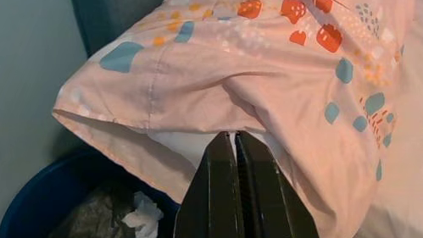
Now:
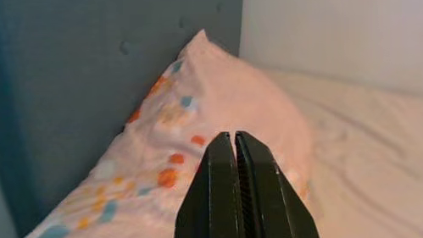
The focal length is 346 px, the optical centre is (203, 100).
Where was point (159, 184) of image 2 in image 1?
[240, 14]
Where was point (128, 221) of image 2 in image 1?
[205, 44]
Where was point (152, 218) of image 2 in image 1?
[230, 47]
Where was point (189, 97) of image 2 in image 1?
out of view
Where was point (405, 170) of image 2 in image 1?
out of view
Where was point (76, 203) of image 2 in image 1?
[150, 24]
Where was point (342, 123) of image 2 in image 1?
out of view
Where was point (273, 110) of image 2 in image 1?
out of view
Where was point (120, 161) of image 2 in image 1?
out of view
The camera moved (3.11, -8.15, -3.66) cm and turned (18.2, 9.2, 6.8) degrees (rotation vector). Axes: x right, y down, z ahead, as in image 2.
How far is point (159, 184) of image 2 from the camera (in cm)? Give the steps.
In image 1: (240, 14)
Lens distortion: small
Without the rotation = (240, 14) rotated by (-18.2, -9.2, -6.8) degrees = (180, 125)
Disparity in y = 125 - 184 = -59 px
Pixels from centre = 125 - 100 = 25 px
Depth = (focal length * move down - pixels from centre * move ahead) / disparity = (346 * (-8.15) - 25 * (-3.66)) / (-59) = (-2819.9 - (-91.5)) / (-59) = -2728.4 / (-59) = 46.2 cm
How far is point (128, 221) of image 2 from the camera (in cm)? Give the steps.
In image 1: (205, 44)
Lens distortion: small
Without the rotation = (205, 44) rotated by (-18.2, -9.2, -6.8) degrees = (149, 158)
Disparity in y = 158 - 221 = -63 px
Pixels from centre = 158 - 100 = 58 px
Depth = (focal length * move down - pixels from centre * move ahead) / disparity = (346 * (-8.15) - 58 * (-3.66)) / (-63) = (-2819.9 - (-212.28)) / (-63) = -2607.62 / (-63) = 41.4 cm
